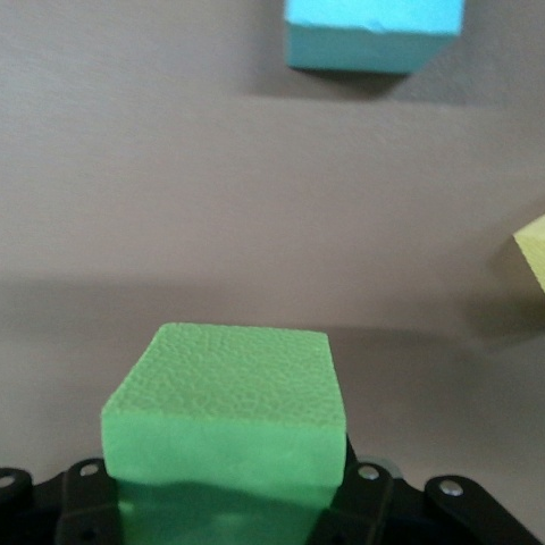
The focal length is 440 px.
Q: Would a block dropped immediately to the image-right of the green foam cube located at column 232, row 408 crowd the space between the green foam cube located at column 232, row 408 and the light blue block located at column 393, row 36?
A: yes
Q: Is the light blue block located at column 393, row 36 the wrong answer to 'which is more to the left in this image, the light blue block located at column 393, row 36 or the green foam cube located at column 232, row 408?'
A: yes
Q: Would the light blue block located at column 393, row 36 need a longer hook than the green foam cube located at column 232, row 408 to pull it in to the camera?
A: yes
Q: Scanning this photo from bottom to top, which do you reach first, the light blue block located at column 393, row 36 or the green foam cube located at column 232, row 408?
A: the green foam cube
Q: If the picture loses rows of pixels from its bottom, does the green foam cube located at column 232, row 408 outlast the light blue block located at column 393, row 36?
A: no
